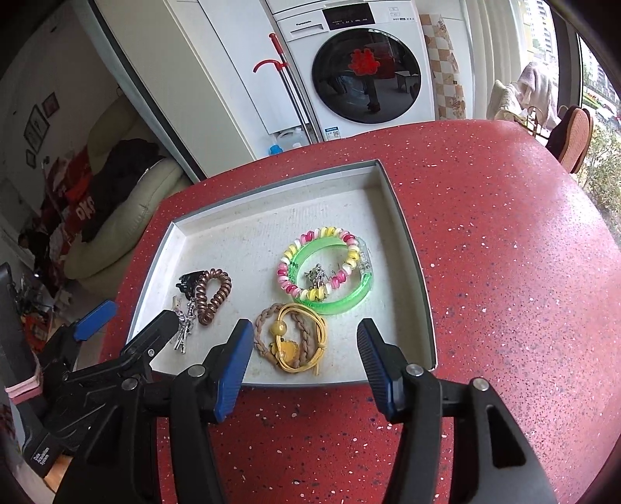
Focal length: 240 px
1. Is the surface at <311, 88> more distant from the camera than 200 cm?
no
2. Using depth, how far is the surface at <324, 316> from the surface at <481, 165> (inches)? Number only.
10.7
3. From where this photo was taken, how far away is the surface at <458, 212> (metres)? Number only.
0.201
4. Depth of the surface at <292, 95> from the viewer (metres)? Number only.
0.750
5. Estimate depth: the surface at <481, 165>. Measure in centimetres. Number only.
22.2
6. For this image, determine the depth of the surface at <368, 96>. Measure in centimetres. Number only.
86.7
